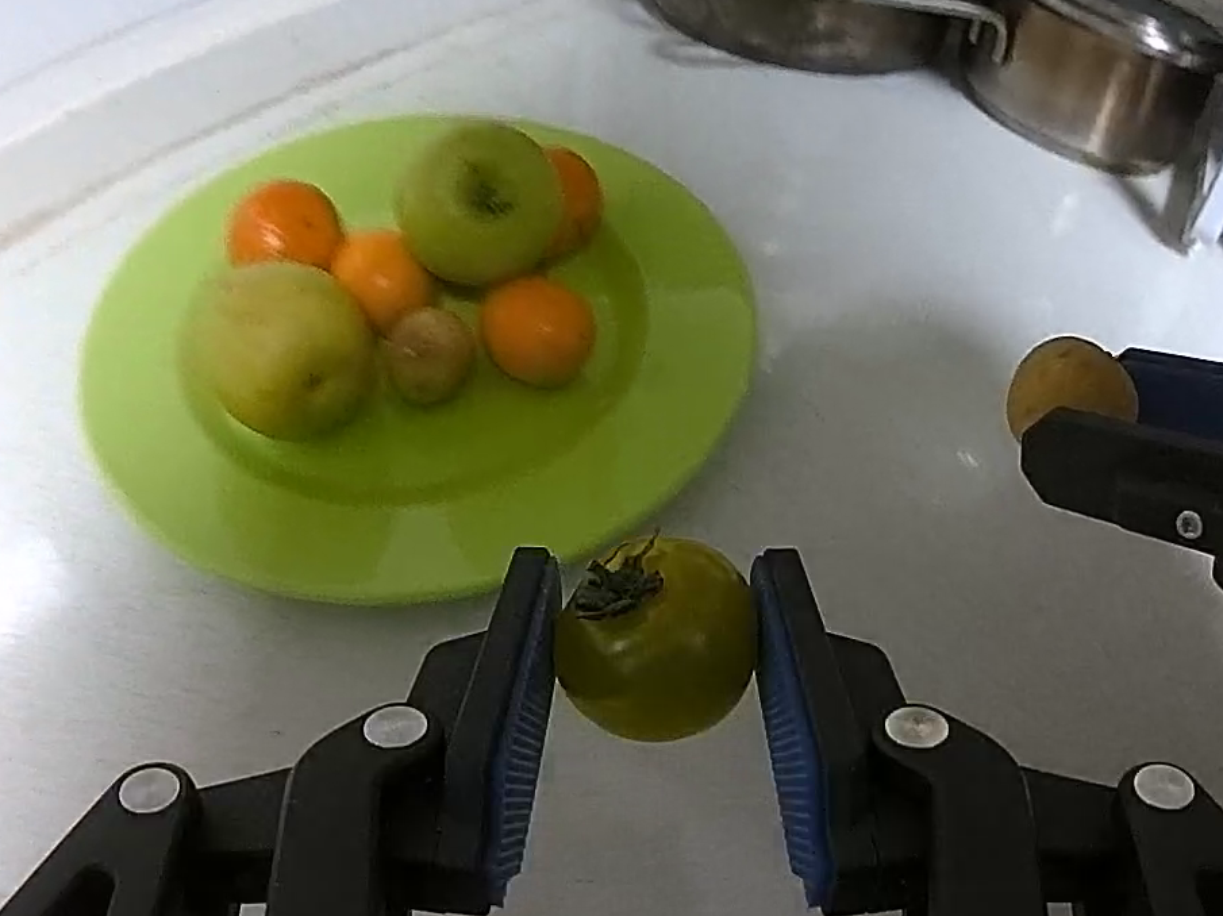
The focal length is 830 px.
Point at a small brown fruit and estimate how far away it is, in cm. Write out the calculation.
Location: (429, 357)
Endpoints: (398, 397), (459, 314)
Size in pixels = √((459 - 398)² + (397 - 314)²) = 103 px
True size ≈ 2.9 cm
Distance = focal length × true size / size in pixels = 830 × 2.9 / 103 = 23.4 cm
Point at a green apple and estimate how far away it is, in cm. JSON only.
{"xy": [479, 201], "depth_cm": 22.5}
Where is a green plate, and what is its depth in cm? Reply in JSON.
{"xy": [665, 377], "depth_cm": 24.6}
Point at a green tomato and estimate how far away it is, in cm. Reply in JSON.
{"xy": [658, 641], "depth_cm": 10.3}
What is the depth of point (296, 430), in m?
0.213
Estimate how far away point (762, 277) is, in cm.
30.5
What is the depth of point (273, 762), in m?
0.165
